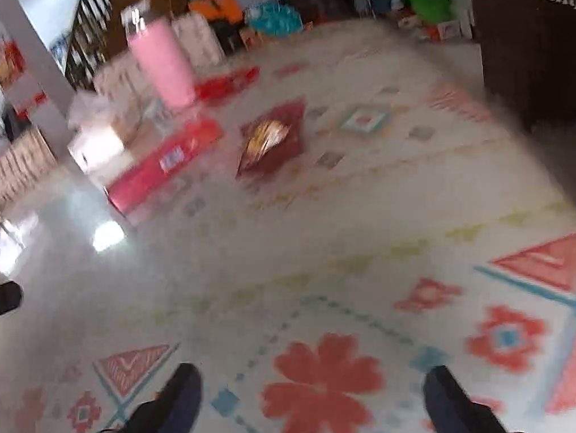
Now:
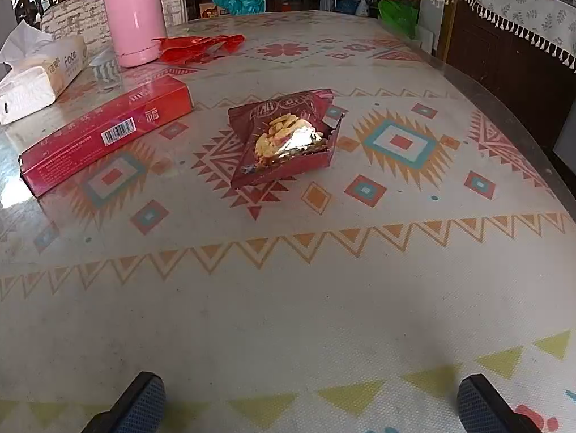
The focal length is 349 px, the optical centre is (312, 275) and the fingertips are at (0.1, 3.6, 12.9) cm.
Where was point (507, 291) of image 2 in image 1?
[426, 202]
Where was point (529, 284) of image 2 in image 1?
[448, 194]
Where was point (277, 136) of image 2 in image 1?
[259, 139]
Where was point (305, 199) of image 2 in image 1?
[287, 175]
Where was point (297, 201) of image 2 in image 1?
[282, 177]
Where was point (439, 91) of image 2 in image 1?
[409, 70]
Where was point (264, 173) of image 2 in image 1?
[260, 165]
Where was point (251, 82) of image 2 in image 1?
[264, 103]
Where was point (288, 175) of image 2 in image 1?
[277, 163]
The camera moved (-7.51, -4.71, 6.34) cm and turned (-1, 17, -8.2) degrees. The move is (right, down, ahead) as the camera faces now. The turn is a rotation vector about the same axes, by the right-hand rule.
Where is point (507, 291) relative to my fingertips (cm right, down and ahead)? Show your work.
In image 1: (426, 202)
Lens distortion: too large to triangulate
Depth ~ 14.0 cm
Right of the camera ~ 8.9 cm
Down from the camera ~ 0.7 cm
From the fingertips = (right, down, depth) - fingertips = (8.9, 0.7, 14.0) - (0.1, 3.6, 12.9) = (8.8, -2.9, 1.1) cm
Between the fingers? no
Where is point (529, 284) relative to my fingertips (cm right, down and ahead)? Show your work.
In image 1: (448, 194)
Lens distortion: too large to triangulate
Depth ~ 14.2 cm
Right of the camera ~ 10.3 cm
Down from the camera ~ 0.4 cm
From the fingertips = (right, down, depth) - fingertips = (10.3, 0.4, 14.2) - (0.1, 3.6, 12.9) = (10.2, -3.2, 1.3) cm
Between the fingers? no
